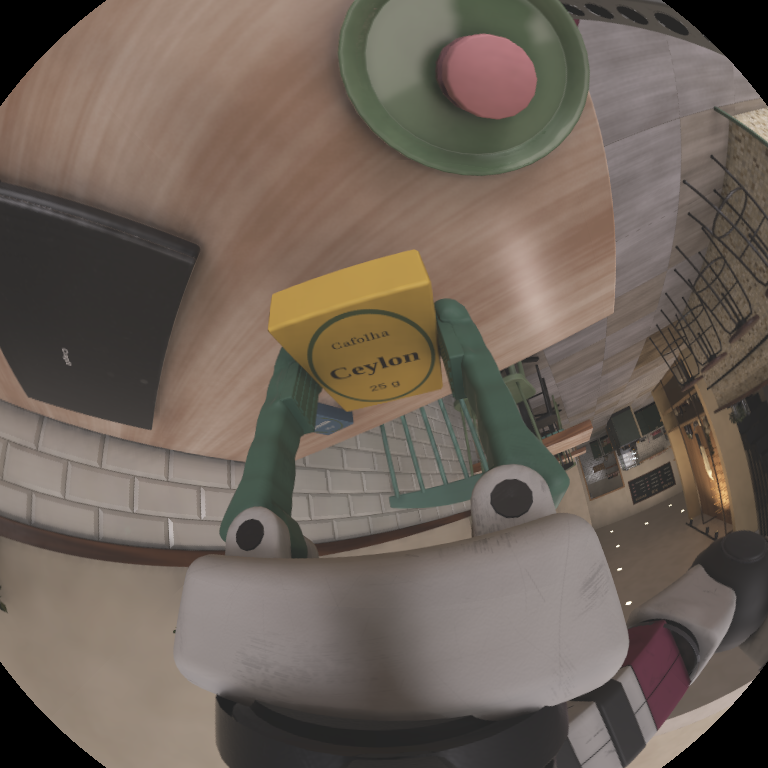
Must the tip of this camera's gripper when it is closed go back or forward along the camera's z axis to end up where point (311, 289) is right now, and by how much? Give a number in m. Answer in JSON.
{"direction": "back", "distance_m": 0.038}

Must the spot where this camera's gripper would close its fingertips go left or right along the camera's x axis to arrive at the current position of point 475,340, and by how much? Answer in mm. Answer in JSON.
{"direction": "right", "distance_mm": 39}

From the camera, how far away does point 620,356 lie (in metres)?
2.405

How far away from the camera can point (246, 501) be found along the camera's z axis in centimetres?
7.3

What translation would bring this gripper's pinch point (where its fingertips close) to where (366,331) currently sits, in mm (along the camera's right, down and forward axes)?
(-1, -2, -31)

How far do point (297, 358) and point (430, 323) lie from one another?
5.4 cm

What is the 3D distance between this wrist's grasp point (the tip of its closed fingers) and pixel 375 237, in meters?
0.088

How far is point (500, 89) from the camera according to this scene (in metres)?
0.065

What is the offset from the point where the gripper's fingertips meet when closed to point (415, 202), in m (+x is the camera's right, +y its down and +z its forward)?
(0.025, -0.095, 0.017)

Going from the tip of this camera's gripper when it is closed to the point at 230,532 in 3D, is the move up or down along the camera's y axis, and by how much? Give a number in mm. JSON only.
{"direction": "down", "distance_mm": 58}

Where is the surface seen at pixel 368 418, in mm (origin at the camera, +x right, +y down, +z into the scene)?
(-25, 56, 461)

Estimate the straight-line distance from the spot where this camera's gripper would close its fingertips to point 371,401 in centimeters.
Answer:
3.7

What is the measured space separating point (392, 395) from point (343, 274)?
0.078 metres

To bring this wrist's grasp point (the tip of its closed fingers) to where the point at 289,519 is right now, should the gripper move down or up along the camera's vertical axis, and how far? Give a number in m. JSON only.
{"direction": "down", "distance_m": 0.057}

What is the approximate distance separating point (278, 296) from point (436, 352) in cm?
7.0

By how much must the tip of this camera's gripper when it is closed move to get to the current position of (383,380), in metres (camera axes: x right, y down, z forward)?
(0.005, 0.016, 0.005)

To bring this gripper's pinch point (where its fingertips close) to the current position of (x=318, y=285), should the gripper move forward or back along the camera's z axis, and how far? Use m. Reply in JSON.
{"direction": "back", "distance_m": 0.038}

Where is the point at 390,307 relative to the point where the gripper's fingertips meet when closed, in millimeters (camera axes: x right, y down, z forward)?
(7, -8, -41)

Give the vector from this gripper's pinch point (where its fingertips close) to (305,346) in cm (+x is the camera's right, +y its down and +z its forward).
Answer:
(-2.5, 0.3, -3.0)

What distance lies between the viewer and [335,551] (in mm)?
675
